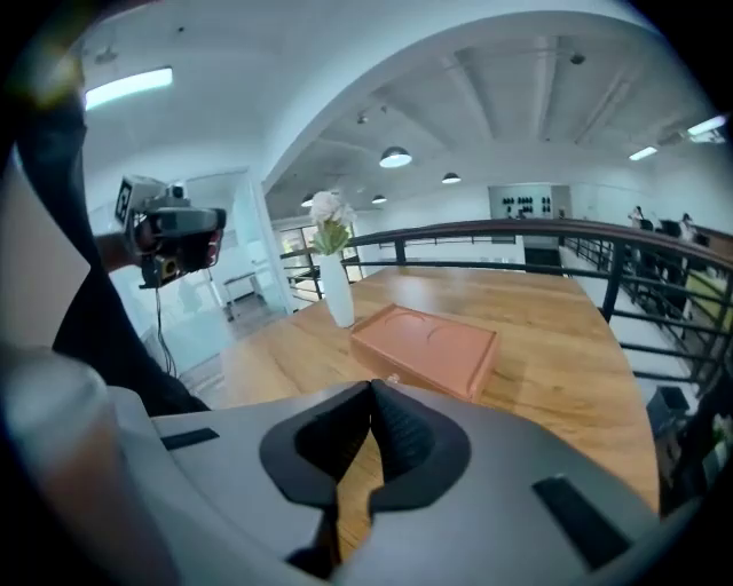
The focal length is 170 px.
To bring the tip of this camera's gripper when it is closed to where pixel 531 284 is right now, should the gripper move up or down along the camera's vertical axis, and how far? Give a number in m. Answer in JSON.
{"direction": "up", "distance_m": 0.088}

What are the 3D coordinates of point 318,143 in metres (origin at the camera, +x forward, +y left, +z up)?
(3.290, 1.237, 3.595)

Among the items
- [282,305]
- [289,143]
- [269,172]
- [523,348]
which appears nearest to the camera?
[523,348]

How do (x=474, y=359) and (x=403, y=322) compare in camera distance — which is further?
(x=403, y=322)

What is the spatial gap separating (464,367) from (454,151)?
6774 mm

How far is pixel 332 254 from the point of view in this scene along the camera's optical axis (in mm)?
435

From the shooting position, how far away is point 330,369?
13.98 inches

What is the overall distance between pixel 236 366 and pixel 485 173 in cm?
689.5

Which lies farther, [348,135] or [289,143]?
[348,135]

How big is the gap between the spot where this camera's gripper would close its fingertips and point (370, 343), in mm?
189

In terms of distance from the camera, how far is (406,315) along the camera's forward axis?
35.2cm

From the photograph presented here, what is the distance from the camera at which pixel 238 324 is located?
9.519 ft

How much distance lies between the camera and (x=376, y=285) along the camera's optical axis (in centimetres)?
82.8

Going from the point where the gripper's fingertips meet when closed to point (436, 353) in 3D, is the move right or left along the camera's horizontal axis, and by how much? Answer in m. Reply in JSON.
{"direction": "right", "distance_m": 0.105}

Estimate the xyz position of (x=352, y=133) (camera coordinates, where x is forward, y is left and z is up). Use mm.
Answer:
(3135, 425, 3697)

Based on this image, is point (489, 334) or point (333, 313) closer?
point (489, 334)

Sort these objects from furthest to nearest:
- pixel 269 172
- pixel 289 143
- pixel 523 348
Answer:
pixel 269 172, pixel 289 143, pixel 523 348

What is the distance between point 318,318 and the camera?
0.592 meters

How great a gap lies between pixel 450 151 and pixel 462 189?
1.313 m

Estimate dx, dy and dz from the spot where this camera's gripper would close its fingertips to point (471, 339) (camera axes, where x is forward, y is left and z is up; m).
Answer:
(0.139, -0.165, -0.019)

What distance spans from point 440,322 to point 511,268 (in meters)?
0.738

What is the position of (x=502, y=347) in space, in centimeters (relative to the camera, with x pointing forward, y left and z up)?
(30.5, -27.7, -11.4)

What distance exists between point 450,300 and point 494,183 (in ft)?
20.643

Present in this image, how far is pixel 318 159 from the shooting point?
3947mm

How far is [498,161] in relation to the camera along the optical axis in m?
3.827

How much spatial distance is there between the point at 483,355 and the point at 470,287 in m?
0.467

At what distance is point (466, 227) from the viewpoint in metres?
0.817
